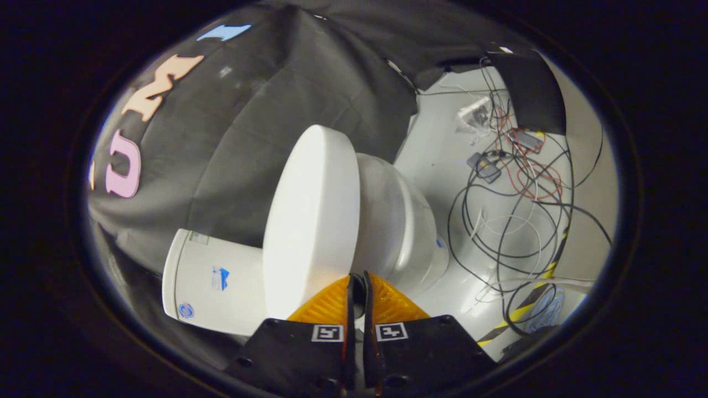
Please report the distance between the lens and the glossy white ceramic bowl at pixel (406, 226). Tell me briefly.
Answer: I'd estimate 18 cm.
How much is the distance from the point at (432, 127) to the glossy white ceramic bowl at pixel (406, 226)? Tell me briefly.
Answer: My estimate is 70 cm.
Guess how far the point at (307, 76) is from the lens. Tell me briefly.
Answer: It's about 50 cm away.
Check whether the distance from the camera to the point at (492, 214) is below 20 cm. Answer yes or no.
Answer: No
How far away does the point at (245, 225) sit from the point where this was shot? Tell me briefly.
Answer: I'd say 60 cm.
